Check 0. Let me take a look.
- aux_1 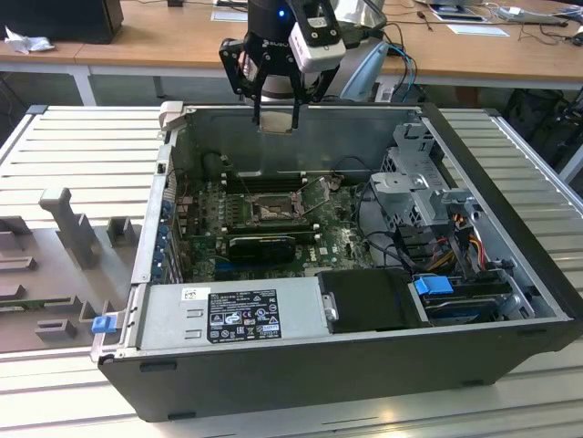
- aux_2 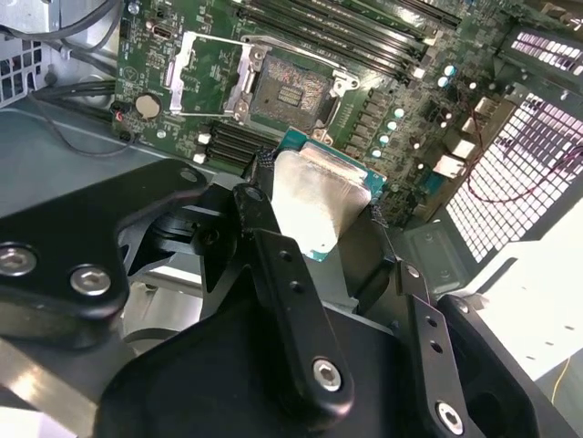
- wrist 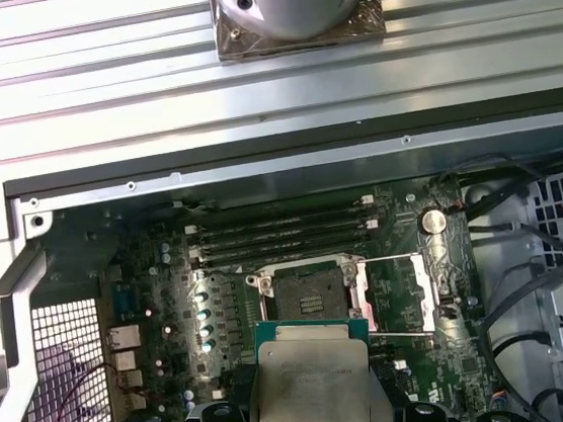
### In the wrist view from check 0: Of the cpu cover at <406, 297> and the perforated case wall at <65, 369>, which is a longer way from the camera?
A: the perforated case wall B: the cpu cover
B

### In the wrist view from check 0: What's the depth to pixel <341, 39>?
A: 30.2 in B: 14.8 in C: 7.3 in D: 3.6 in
B

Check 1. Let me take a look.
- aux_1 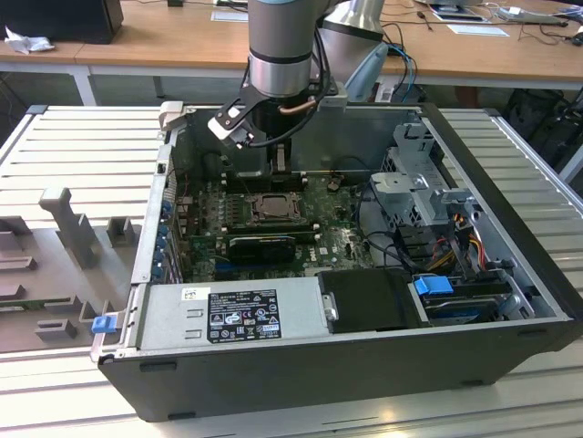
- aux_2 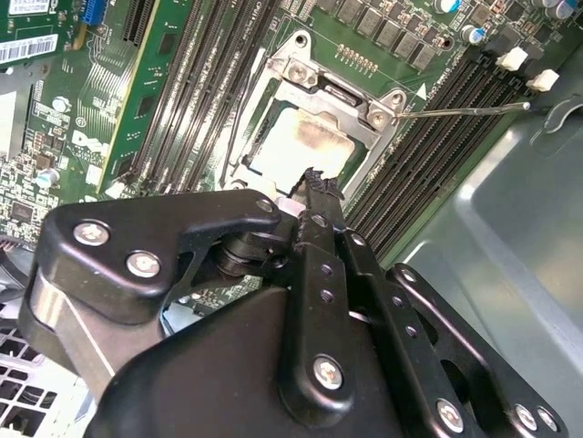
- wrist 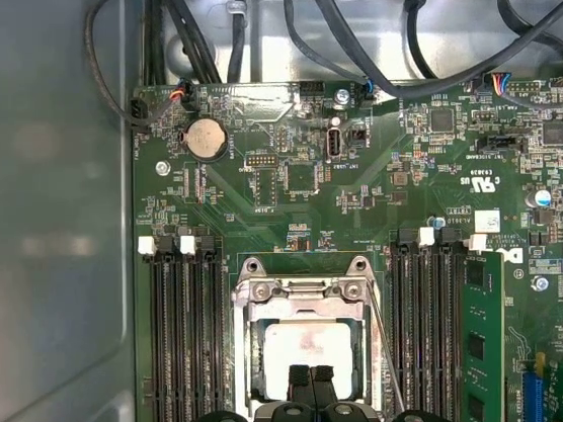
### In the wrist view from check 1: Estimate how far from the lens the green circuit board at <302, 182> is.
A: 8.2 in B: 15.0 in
A

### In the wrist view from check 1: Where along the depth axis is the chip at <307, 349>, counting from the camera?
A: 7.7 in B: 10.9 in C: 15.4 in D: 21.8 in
A

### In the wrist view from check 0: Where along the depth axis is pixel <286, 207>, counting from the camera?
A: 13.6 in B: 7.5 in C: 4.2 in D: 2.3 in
A

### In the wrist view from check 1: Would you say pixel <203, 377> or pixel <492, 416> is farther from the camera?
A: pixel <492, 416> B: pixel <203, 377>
B

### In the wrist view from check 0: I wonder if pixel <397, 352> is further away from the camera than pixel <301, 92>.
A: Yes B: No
B

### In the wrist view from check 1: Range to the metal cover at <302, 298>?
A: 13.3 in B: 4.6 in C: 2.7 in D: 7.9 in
D

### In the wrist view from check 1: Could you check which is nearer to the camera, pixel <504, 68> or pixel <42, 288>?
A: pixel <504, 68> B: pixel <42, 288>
B

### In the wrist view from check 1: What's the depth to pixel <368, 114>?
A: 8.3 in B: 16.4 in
A

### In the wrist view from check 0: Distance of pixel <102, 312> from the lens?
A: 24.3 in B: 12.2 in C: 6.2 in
B

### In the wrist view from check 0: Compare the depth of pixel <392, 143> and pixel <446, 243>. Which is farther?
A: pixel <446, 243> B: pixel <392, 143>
A

